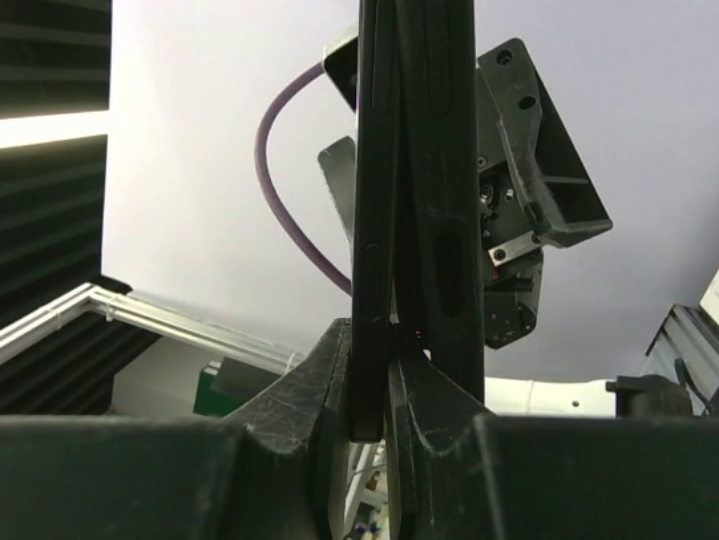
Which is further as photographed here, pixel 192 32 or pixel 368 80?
pixel 192 32

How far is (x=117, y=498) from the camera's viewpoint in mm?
31

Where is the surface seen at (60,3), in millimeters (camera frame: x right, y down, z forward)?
(-1253, -1118, 2211)

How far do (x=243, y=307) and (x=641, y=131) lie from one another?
0.67 metres

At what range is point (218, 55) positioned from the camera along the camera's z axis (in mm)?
751

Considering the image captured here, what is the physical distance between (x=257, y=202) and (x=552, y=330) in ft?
1.65

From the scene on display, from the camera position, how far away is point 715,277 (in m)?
0.67

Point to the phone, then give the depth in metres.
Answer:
(376, 214), 0.102 metres

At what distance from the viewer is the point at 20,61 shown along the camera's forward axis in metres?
2.11

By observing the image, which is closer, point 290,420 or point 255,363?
point 290,420

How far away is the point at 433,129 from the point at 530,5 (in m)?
0.67

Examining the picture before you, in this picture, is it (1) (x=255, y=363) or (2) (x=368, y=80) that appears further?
(1) (x=255, y=363)

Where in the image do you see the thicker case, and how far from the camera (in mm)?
(437, 148), 97 mm

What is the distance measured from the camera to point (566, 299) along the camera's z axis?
30.95 inches

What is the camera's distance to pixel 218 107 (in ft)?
2.56

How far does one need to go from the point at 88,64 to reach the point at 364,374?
2.84 metres

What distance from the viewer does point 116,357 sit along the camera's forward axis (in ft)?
11.80

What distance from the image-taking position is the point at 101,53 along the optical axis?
2.52 metres

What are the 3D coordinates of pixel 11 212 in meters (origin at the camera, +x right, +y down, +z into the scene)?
(-1.583, -0.263, 2.418)
